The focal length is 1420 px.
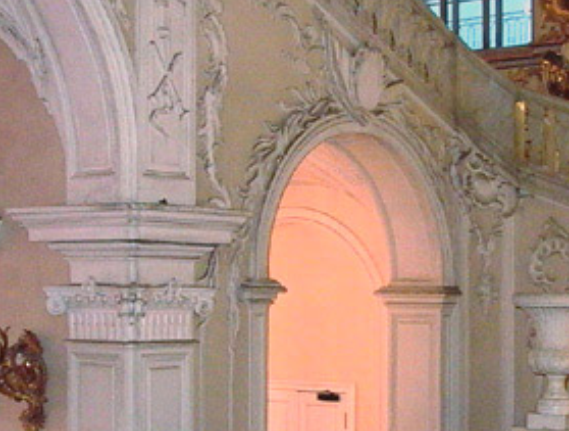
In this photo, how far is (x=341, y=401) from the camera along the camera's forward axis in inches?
491

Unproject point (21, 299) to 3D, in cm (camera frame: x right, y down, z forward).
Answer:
(-166, 53, 905)

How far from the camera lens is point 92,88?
832cm

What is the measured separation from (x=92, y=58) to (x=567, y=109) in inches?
183

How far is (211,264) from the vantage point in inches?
345

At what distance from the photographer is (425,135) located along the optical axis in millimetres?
10829

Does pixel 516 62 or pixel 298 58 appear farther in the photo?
pixel 516 62

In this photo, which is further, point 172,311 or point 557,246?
point 557,246

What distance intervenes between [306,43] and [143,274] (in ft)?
7.37

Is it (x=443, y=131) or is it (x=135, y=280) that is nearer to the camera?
(x=135, y=280)

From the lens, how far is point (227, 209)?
8.76 meters

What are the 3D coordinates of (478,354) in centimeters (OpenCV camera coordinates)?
(156, 112, 1134)

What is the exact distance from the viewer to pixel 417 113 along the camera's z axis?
10.8 metres

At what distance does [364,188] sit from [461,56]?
1.36 m

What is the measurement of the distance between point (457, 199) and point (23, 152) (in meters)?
3.62

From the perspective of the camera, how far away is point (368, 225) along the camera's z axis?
450 inches

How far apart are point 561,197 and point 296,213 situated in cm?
237

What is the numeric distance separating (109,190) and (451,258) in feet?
11.9

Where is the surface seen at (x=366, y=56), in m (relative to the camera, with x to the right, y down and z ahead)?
(0.58, -1.13, 10.04)

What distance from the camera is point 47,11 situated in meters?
8.24

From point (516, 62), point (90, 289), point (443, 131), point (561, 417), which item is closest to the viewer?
point (561, 417)

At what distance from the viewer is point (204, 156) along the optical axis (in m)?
8.74

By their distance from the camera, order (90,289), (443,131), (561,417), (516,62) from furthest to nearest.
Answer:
(516,62), (443,131), (90,289), (561,417)
